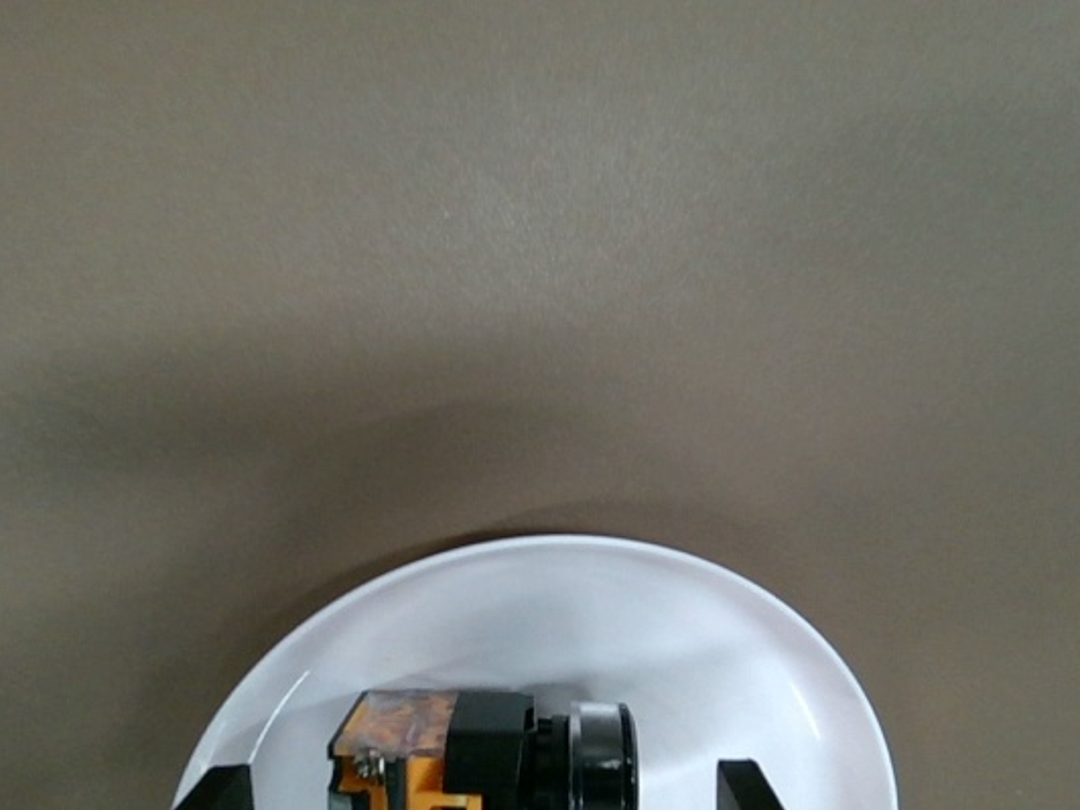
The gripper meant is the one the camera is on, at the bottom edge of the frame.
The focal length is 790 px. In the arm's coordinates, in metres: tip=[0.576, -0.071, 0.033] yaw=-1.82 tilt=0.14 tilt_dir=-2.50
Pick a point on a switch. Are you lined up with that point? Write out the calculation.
Switch: at (471, 782)
Where the gripper would land: (482, 760)
Gap right in the image ≈ -0.002 m
Gap up in the image ≈ -0.004 m
Image right, in the arm's axes = (cos(yaw), sin(yaw)) = (cos(-1.82), sin(-1.82)) = (-0.247, -0.969)
Image up, in the arm's axes = (-sin(yaw), cos(yaw)) = (0.969, -0.247)
Move = gap right · image right + gap up · image up = -0.002 · (-0.247, -0.969) + (-0.004) · (0.969, -0.247) = (-0.003, 0.003) m
New position = tip + move = (0.576, -0.071) + (-0.003, 0.003) = (0.573, -0.068) m
Distance to move = √((-0.003)² + 0.003²) = 0.004 m
Lined up (within 0.02 m)? 0.004 < 0.02, so yes
